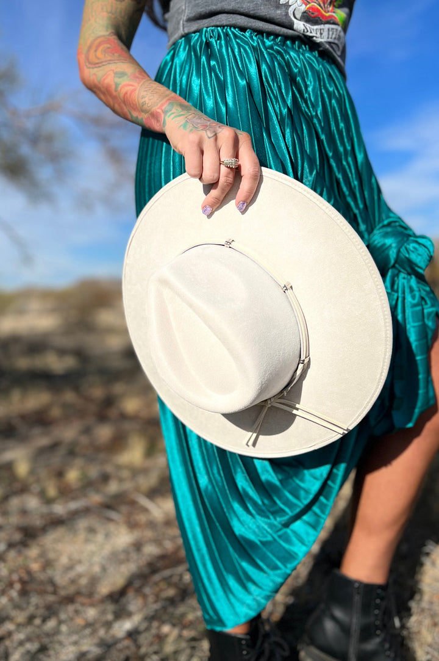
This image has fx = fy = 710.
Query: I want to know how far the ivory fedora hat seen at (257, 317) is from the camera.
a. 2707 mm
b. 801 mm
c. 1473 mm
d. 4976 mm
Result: b.
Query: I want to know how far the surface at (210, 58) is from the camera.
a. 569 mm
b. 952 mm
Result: b.
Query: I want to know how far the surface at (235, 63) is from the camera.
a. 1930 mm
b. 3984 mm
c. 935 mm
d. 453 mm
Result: c.
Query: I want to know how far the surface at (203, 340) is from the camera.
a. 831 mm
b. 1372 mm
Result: a.
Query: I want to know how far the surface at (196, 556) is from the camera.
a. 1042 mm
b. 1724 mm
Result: a.
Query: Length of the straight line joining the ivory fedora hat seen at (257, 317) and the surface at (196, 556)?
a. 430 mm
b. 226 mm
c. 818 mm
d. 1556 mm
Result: a.
